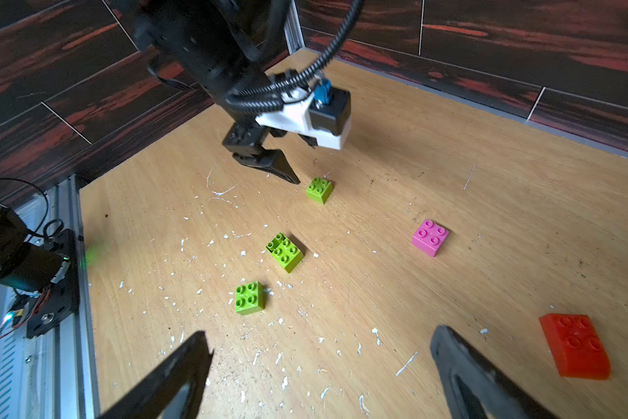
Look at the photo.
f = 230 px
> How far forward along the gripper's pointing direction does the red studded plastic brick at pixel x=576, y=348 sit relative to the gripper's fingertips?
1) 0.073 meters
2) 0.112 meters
1)
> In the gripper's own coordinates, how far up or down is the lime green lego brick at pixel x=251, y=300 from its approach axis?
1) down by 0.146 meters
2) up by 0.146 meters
1)
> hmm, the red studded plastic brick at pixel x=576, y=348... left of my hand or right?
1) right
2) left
1)
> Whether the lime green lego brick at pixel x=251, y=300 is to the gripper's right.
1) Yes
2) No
2)
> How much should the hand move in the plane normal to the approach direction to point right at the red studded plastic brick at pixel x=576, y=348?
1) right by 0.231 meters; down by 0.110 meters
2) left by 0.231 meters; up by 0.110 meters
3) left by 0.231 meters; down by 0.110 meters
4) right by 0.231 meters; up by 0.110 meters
1)
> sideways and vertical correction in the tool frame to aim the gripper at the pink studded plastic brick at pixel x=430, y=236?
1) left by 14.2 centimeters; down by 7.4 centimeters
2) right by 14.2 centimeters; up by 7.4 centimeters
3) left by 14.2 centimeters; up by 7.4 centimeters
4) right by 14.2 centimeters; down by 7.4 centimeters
4)
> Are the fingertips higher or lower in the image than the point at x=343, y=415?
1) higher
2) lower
1)
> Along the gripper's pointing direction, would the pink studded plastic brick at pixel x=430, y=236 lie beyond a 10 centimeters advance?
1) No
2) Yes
2)
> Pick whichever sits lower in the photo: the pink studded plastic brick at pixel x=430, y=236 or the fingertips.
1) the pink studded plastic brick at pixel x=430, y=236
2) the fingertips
2)
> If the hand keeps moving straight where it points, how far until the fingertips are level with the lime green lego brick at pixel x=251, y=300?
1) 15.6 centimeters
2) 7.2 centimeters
1)
